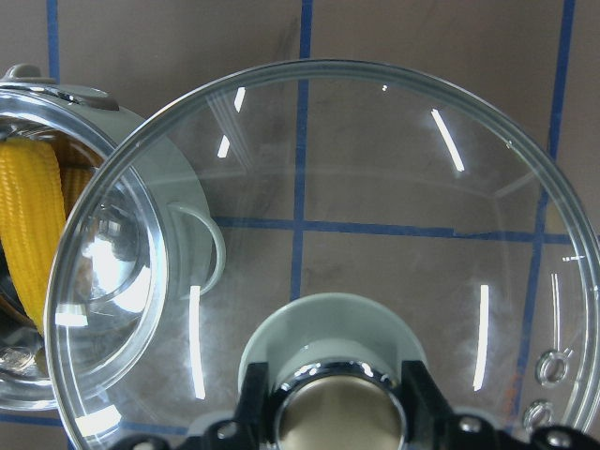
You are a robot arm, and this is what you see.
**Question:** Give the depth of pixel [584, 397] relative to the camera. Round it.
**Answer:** around 19 cm

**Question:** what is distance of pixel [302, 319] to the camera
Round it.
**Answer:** around 16 cm

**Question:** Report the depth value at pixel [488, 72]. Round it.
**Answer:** around 41 cm

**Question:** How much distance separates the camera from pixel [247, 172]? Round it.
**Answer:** around 39 cm

